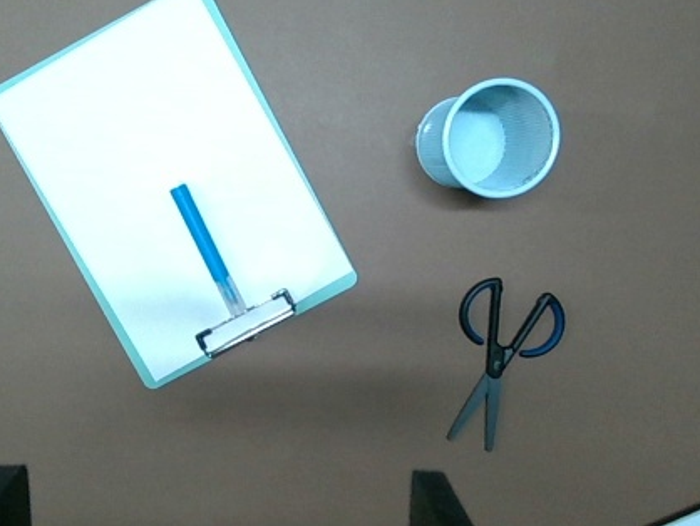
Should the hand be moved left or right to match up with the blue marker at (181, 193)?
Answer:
left
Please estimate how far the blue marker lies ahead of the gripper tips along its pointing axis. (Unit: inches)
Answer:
16.6
